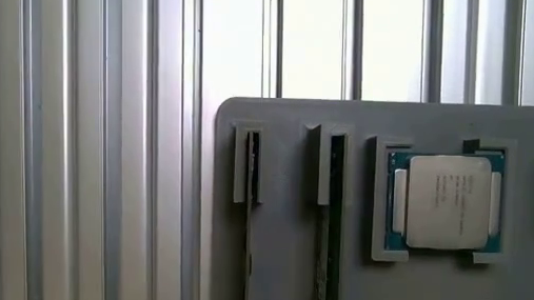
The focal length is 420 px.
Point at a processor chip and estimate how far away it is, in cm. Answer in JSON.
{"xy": [449, 185], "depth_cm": 18.7}
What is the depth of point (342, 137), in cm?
17.4
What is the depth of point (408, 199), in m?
0.188
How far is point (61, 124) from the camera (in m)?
0.211
